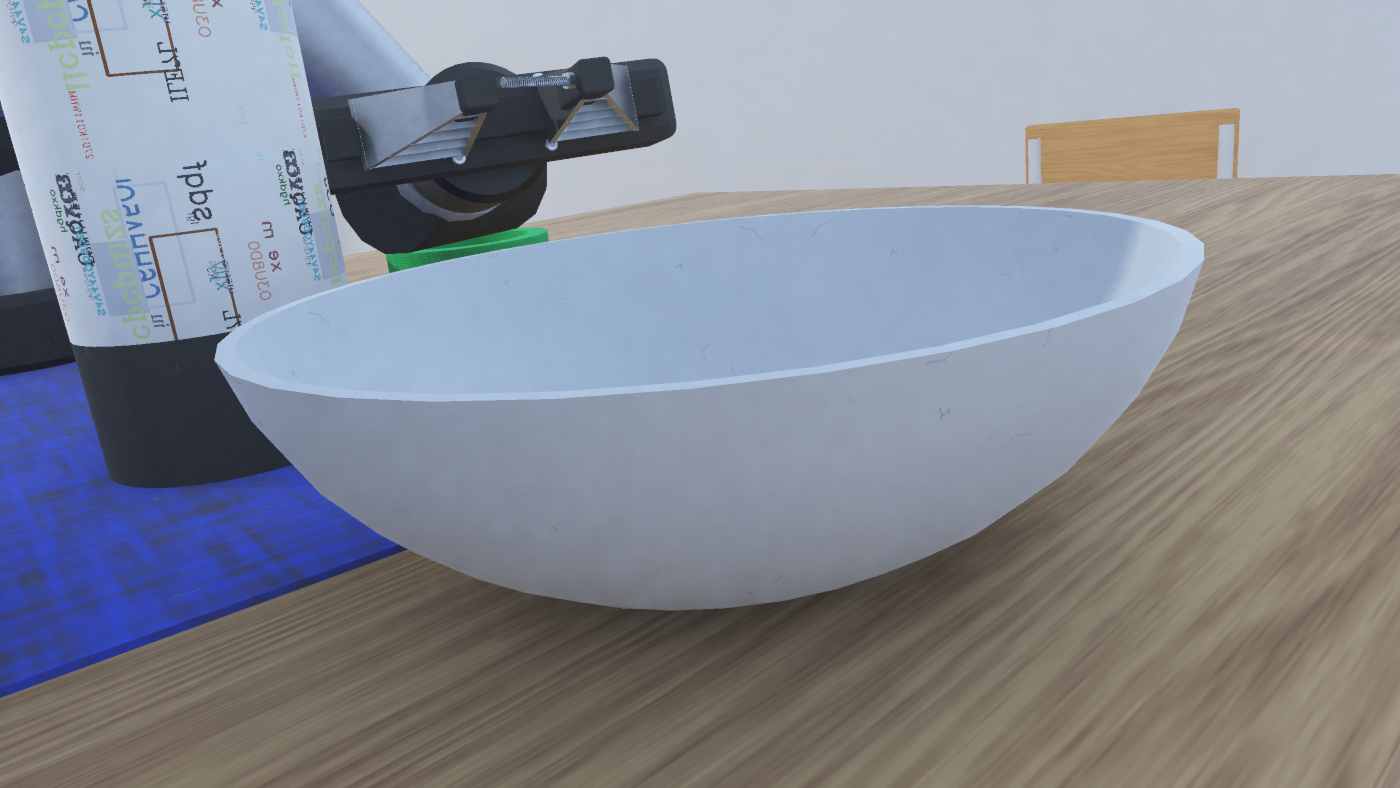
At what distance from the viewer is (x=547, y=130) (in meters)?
0.350

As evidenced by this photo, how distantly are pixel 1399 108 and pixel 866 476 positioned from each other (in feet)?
14.516

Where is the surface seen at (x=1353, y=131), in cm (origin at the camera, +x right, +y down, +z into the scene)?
(238.5, -95.8, 357.2)

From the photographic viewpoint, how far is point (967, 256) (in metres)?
0.242

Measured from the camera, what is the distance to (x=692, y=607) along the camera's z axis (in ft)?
0.503

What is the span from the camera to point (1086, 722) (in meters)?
0.132

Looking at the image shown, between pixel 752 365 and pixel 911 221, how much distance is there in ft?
0.183

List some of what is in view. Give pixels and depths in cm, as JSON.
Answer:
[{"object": "bowl", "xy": [727, 447], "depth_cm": 11.3}]

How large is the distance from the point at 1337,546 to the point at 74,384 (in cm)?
45.3

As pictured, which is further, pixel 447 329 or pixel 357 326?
pixel 447 329

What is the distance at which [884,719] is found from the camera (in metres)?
0.137

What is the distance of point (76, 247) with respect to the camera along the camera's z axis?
0.250 metres

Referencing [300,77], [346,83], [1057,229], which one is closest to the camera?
[1057,229]

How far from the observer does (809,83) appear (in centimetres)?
315.8

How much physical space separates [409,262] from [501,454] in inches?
19.29

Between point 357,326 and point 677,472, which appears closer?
point 677,472

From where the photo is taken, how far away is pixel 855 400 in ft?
0.367

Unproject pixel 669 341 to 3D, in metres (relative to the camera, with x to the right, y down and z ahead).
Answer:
(-0.008, -0.014, 0.268)
